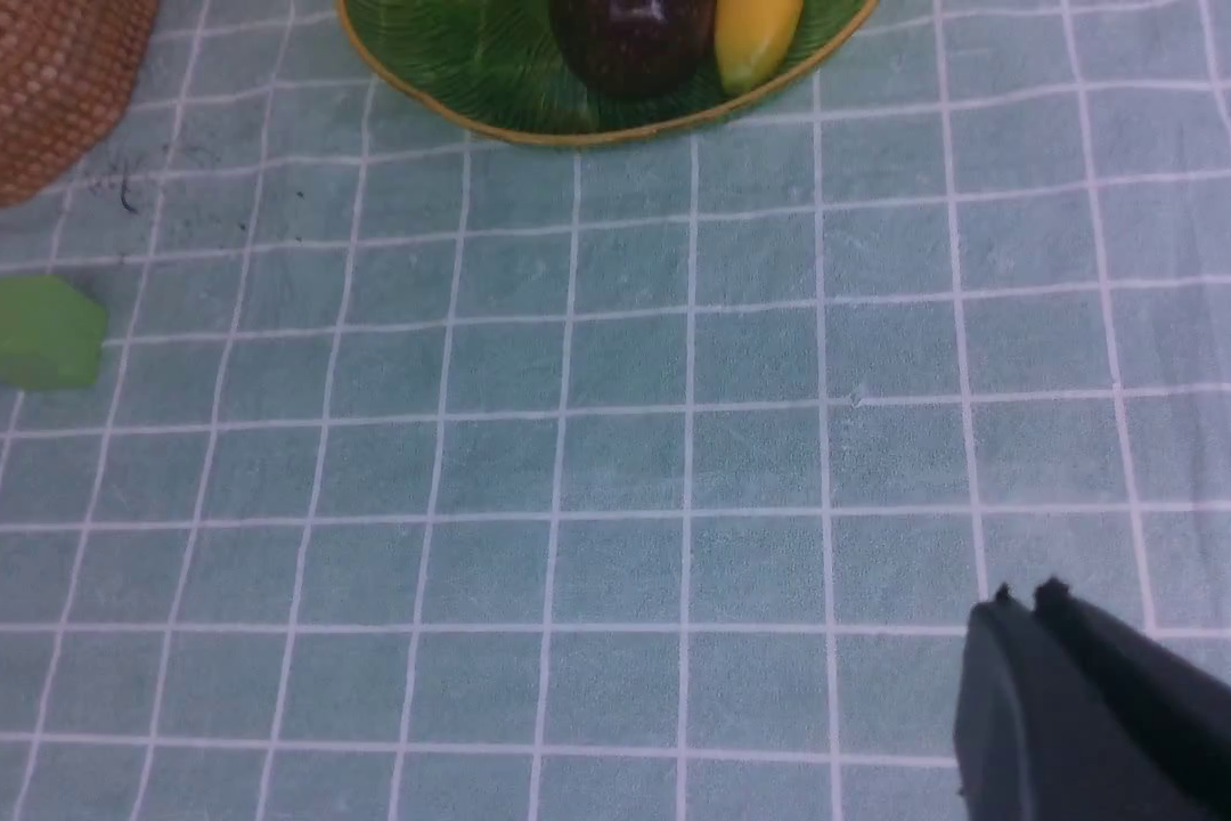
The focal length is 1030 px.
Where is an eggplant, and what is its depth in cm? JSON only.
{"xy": [633, 41], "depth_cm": 37.5}
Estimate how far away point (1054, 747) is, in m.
0.08
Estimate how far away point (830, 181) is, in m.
0.40
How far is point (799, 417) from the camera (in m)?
0.37
